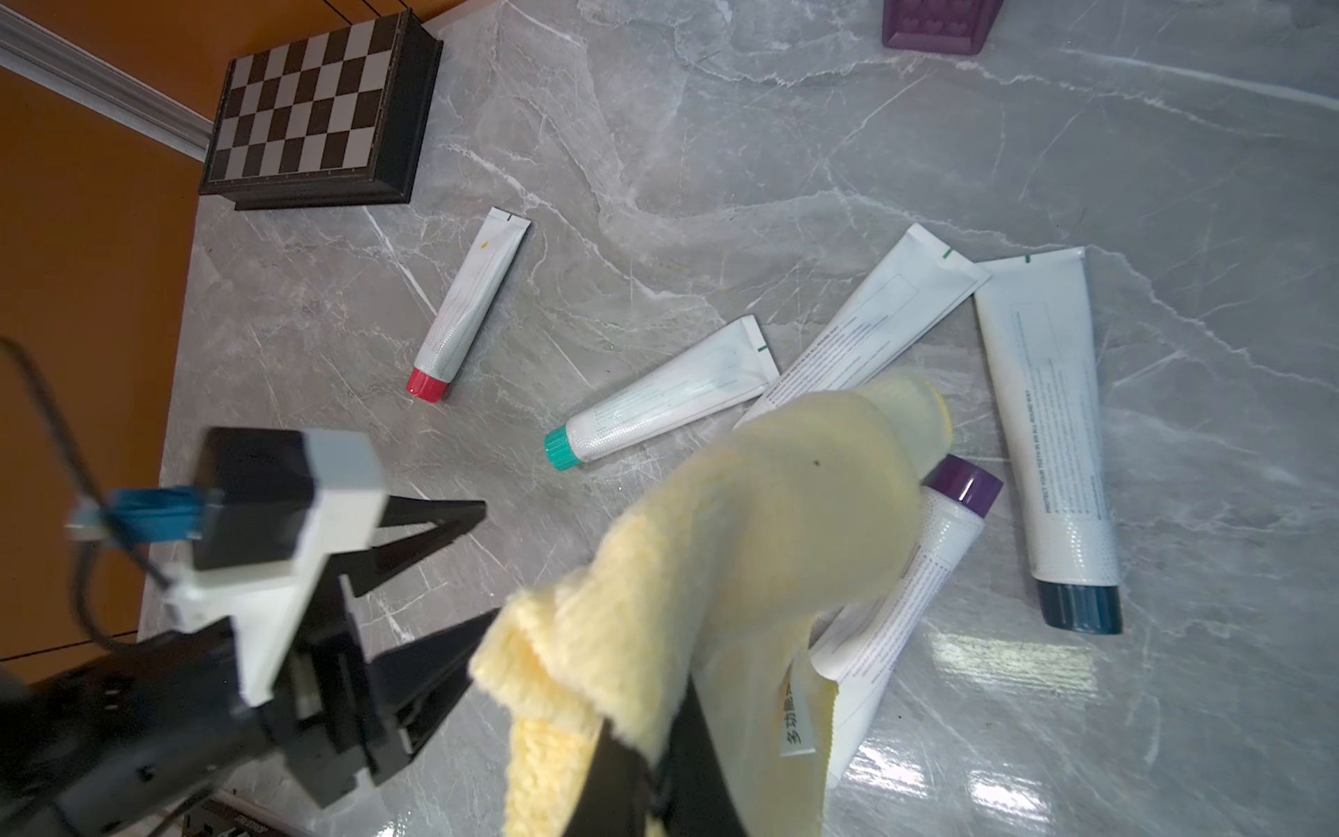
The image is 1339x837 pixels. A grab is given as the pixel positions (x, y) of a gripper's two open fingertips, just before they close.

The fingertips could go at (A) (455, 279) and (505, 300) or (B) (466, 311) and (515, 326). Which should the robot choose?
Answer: A

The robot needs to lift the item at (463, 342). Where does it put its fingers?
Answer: [[440, 299], [502, 326]]

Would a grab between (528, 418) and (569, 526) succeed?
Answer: No

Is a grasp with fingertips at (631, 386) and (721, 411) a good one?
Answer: No

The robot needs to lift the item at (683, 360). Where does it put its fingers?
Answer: [[641, 368], [681, 447]]

